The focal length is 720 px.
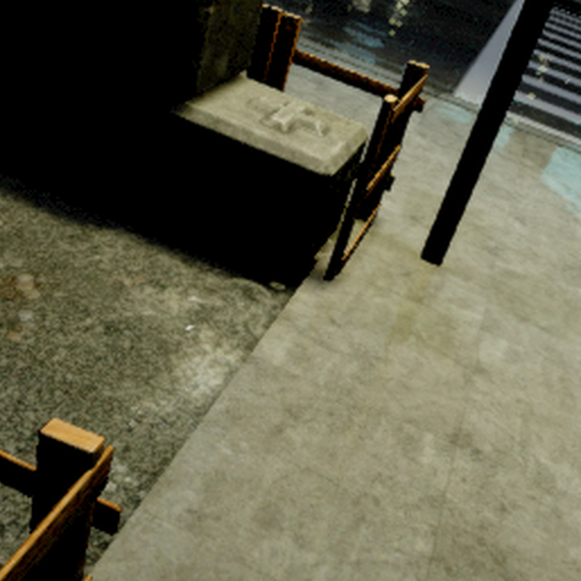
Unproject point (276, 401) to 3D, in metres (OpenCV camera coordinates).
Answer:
(-0.06, 0.58, 3.86)

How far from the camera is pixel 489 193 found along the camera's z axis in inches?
277

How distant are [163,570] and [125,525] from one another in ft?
0.85

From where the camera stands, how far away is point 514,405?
170 inches

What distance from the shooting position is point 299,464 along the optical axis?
3.53 m

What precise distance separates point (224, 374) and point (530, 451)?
1.78 meters

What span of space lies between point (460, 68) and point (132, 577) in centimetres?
1089

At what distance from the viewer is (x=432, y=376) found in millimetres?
4363

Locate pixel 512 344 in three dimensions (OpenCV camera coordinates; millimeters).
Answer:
(1540, 371, 4873)

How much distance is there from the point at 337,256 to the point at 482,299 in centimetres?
123

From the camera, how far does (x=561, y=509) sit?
12.1ft

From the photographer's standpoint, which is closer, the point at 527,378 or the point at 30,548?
the point at 30,548

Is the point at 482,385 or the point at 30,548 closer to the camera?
the point at 30,548

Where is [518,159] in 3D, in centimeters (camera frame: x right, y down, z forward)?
(265, -151, 811)

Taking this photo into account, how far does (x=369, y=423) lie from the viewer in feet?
12.7

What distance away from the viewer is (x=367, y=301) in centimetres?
486

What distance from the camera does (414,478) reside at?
11.9 ft

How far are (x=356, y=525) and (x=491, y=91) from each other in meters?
3.03

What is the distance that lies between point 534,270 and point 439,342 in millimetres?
1695

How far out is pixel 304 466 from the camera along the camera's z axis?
11.6 ft
